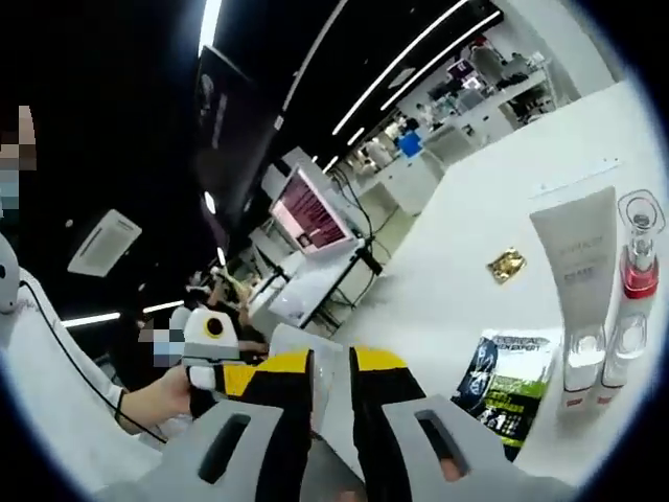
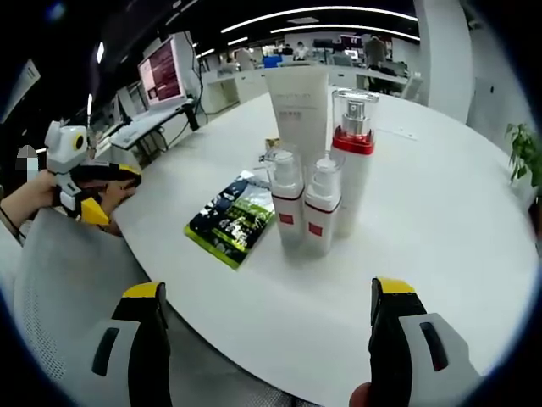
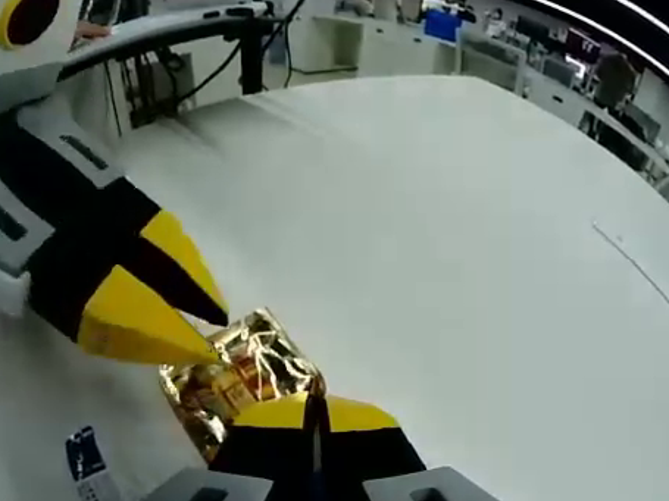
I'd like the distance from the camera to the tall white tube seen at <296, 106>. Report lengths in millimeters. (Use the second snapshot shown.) The depth of the tall white tube seen at <296, 106> is 143 mm.
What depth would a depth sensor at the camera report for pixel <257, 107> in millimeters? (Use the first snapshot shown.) From the lens, pixel <257, 107> is about 353 mm away.
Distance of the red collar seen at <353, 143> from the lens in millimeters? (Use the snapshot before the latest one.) The scene depth at the red collar seen at <353, 143> is 130 mm.
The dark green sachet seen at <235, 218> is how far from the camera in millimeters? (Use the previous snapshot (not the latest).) The distance from the camera to the dark green sachet seen at <235, 218> is 262 mm.
